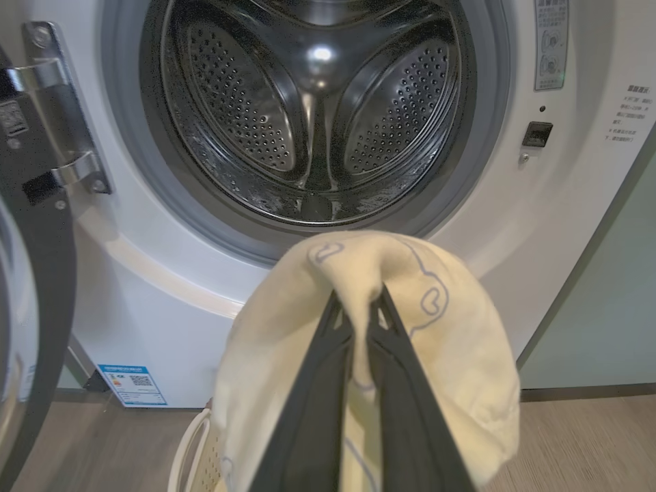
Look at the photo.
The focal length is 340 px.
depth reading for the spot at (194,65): 0.330 m.
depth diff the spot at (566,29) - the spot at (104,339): -0.222 m.
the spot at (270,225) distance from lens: 0.427 m.
